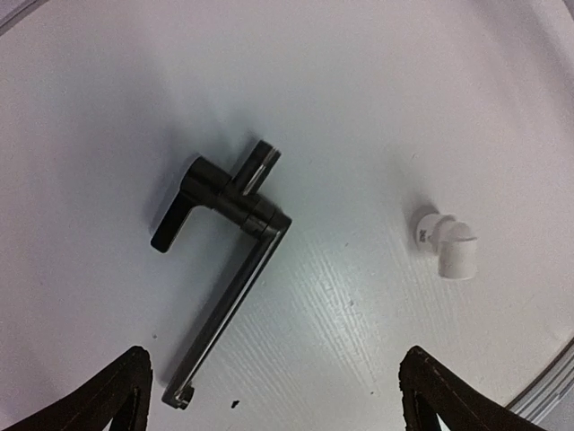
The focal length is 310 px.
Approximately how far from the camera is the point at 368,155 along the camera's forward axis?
254 millimetres

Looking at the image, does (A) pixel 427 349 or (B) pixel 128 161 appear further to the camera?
(A) pixel 427 349

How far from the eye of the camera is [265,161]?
0.728 ft

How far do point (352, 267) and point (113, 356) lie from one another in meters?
0.234

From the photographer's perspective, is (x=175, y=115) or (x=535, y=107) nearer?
(x=175, y=115)

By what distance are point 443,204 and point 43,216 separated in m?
0.377

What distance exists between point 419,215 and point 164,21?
298mm

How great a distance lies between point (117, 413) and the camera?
0.071m

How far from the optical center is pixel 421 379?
80 millimetres

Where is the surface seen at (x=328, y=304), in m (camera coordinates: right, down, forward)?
(0.043, 0.082, 0.253)

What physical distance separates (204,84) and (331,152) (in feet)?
0.401

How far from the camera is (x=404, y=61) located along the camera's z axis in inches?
10.14

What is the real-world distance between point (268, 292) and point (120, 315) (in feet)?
0.440

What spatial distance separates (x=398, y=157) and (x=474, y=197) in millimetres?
99

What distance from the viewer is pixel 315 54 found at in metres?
0.248

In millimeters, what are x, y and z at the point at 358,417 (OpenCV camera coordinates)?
(82, 215, 259)

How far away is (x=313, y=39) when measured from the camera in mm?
248

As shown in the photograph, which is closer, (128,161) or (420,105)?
(128,161)

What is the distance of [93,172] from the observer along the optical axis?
23.0 centimetres

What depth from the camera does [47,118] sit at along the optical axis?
0.223 metres

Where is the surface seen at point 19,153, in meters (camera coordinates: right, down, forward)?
(-0.254, -0.055, 0.220)
